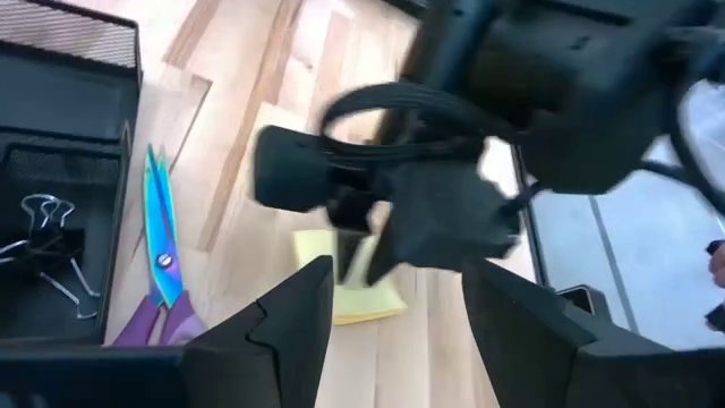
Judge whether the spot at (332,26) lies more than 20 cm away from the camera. Yep
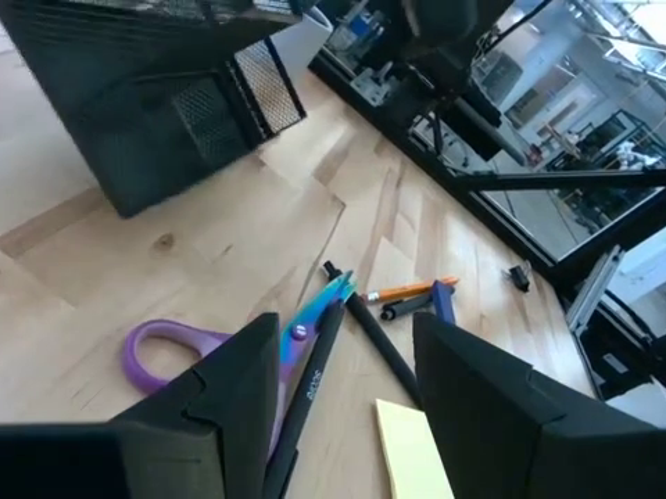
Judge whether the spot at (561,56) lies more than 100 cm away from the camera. Yep
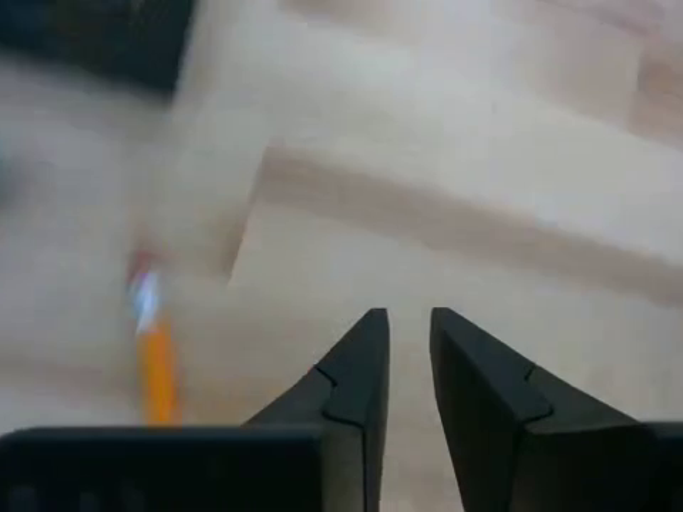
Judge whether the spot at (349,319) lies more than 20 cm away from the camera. Nope
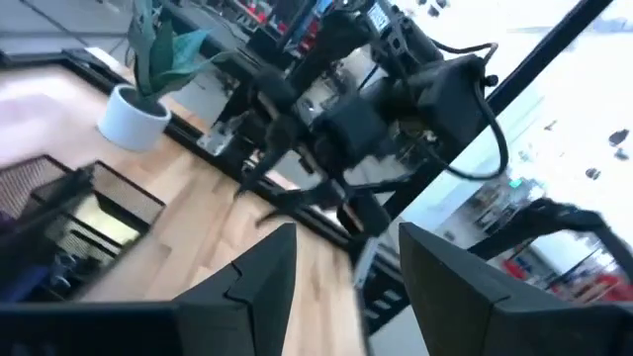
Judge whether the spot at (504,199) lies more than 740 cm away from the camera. Nope
